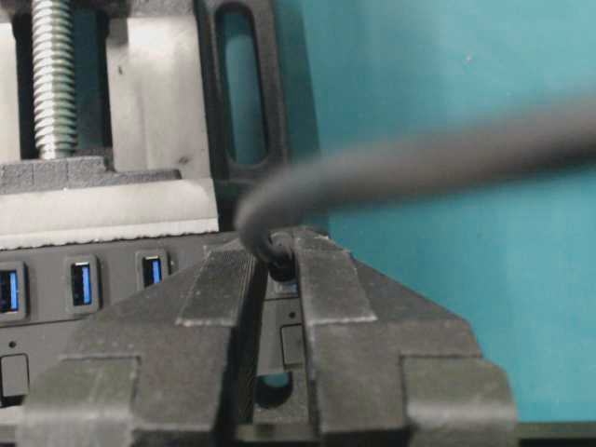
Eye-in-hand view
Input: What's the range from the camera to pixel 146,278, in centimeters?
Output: 18.5
